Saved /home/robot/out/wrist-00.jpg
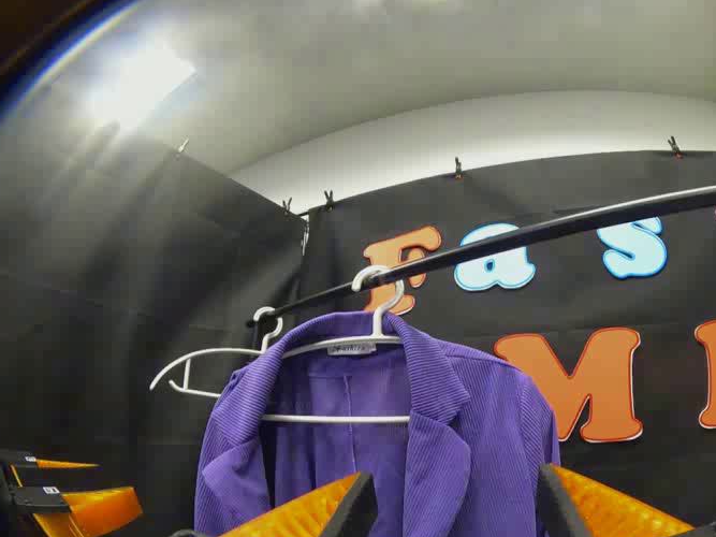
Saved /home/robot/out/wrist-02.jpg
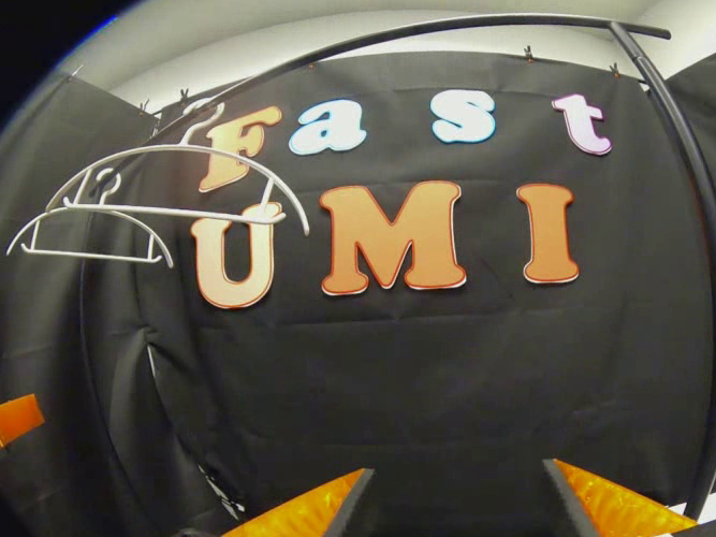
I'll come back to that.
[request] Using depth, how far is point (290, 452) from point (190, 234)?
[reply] 2.7 ft.
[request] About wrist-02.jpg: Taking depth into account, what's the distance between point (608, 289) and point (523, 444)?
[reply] 1.8 ft.
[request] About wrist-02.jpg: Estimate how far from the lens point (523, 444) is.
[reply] 2.4 ft.
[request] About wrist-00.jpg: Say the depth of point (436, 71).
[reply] 7.3 ft.
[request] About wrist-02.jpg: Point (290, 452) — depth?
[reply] 2.9 ft.
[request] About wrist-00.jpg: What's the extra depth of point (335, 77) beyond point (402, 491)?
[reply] 6.8 ft.
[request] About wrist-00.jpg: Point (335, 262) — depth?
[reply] 4.3 ft.
